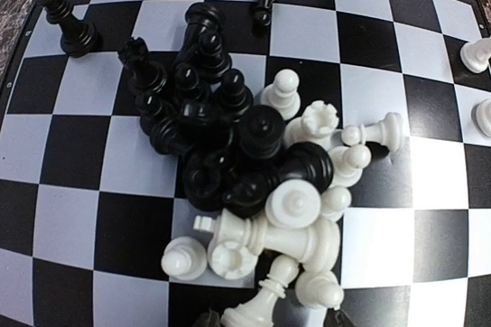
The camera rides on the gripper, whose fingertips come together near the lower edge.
1. Please state the horizontal and vertical adjustment that aligns the gripper's axis with the small white pawn at [280, 96].
Jog 0.002 m to the right and 0.064 m up.
2. Please state the horizontal and vertical adjustment that aligns the gripper's axis with the board at [86, 205].
Jog 0.074 m to the left and 0.027 m up.
3. In the direction the gripper is pointing, how far off is the board at [86, 205]?
The board at [86, 205] is 0.029 m ahead.
4. how far in front of the tool tip is the small white pawn at [280, 96], along the approach
0.046 m from the fingertips.
